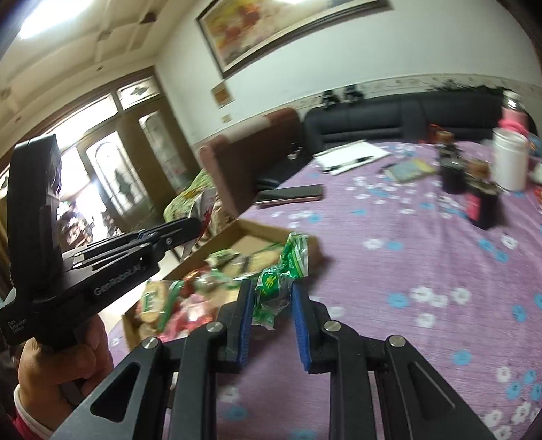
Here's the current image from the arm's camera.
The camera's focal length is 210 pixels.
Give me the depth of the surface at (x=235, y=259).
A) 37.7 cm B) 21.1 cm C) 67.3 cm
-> A) 37.7 cm
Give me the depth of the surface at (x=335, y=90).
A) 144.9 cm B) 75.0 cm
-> A) 144.9 cm
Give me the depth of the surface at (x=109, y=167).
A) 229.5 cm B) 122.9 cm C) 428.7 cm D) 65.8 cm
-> A) 229.5 cm
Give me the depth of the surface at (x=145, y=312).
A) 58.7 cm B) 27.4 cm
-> B) 27.4 cm
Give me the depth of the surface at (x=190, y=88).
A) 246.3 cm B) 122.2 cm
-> A) 246.3 cm
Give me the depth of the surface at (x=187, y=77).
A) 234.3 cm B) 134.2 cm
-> A) 234.3 cm
